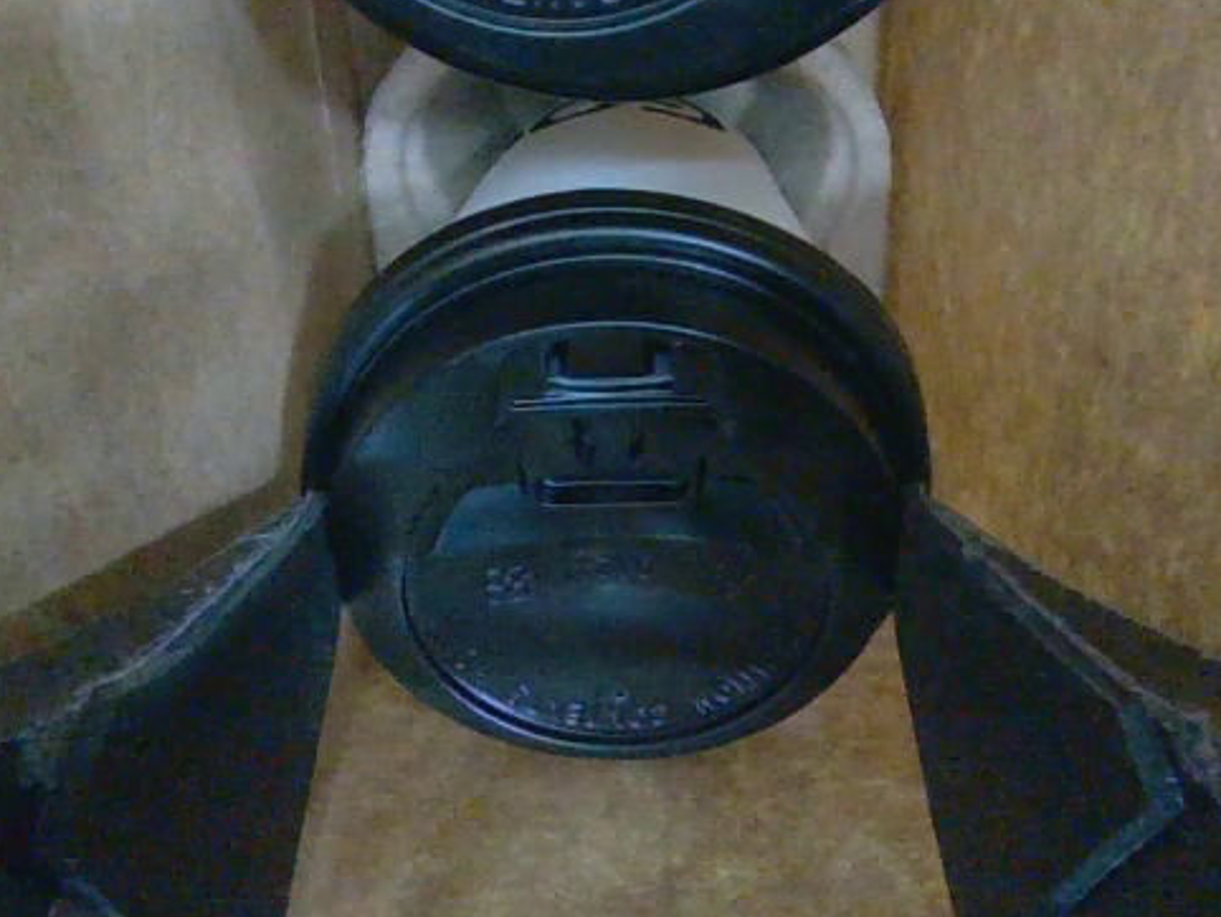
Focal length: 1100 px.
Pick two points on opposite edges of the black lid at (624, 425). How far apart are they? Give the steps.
True span ≈ 7.9 cm
Opposite edges: (540, 745), (684, 201)
Span in pixels = √((684 - 540)² + (745 - 201)²) = 563 px
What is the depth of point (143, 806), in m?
0.082
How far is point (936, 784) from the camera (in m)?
0.121
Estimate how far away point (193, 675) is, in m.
0.091
